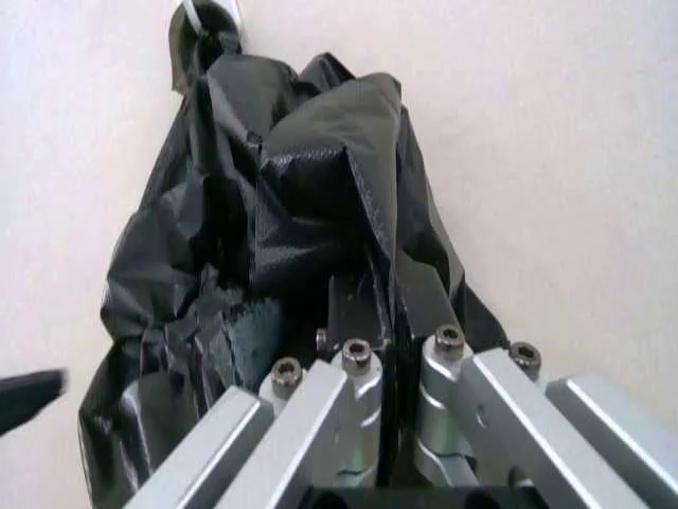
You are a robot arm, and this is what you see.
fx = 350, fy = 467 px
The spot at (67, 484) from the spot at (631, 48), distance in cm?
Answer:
~67.3 cm
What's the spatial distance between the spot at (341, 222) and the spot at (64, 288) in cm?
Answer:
~41.2 cm
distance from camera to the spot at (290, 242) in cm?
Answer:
~12.0 cm
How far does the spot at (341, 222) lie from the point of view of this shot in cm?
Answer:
~11.6 cm
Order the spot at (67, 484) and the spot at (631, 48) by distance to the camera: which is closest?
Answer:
the spot at (631, 48)
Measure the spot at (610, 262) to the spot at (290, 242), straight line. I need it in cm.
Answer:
~26.8 cm
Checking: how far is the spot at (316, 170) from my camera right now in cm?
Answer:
~11.1 cm
